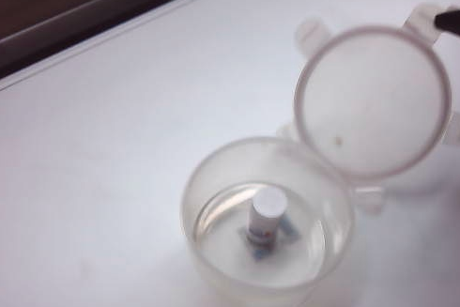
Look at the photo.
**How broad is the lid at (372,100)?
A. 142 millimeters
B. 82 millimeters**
A.

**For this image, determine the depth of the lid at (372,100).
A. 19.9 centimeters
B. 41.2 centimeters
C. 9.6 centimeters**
B.

